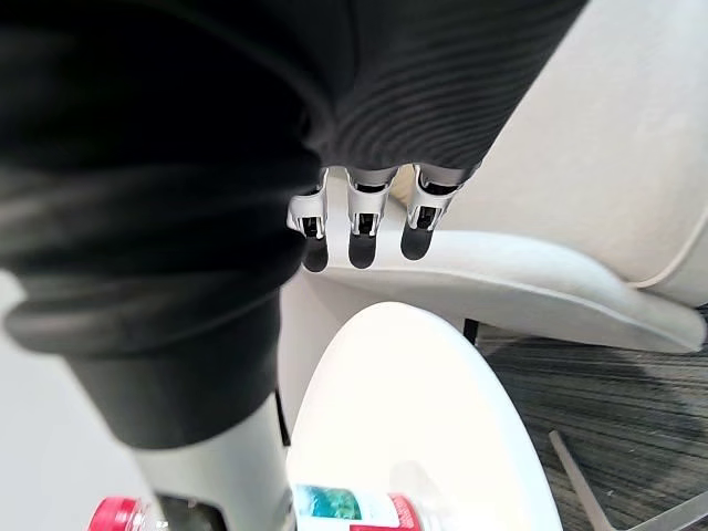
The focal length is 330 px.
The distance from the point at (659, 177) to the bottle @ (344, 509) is 41 cm.
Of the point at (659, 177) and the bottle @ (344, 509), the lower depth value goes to the bottle @ (344, 509).
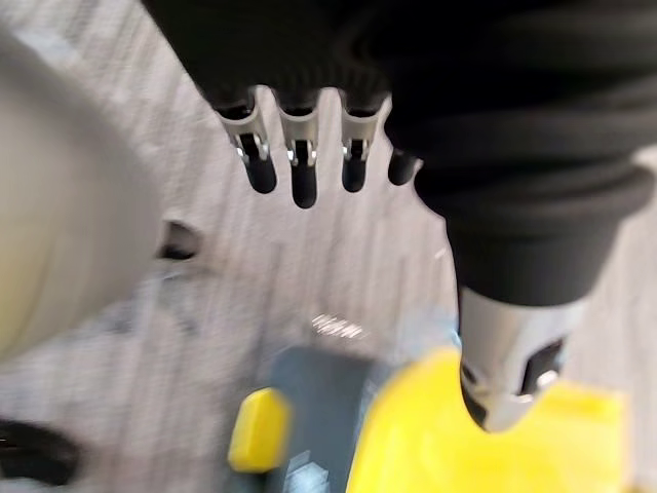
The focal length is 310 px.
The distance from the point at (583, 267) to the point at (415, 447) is 17 cm.
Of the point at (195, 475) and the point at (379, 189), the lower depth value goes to the point at (195, 475).
